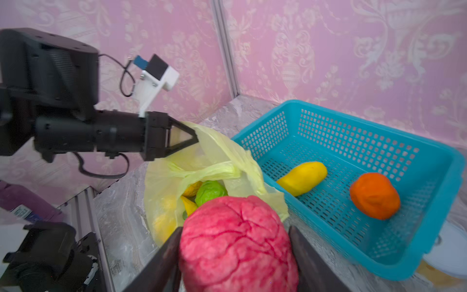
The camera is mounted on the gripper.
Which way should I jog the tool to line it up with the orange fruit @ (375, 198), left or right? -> Right.
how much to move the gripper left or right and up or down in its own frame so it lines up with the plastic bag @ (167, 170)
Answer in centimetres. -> Left: 13.0cm, down: 10.8cm.
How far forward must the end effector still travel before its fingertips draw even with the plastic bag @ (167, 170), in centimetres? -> 20.8cm.
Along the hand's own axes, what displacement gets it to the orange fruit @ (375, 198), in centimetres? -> Right: 24.2cm, down: 11.8cm, forward: 14.5cm.
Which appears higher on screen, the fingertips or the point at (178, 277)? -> The fingertips.
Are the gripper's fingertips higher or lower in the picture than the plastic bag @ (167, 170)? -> Lower.
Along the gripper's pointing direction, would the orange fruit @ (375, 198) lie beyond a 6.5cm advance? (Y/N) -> Y.
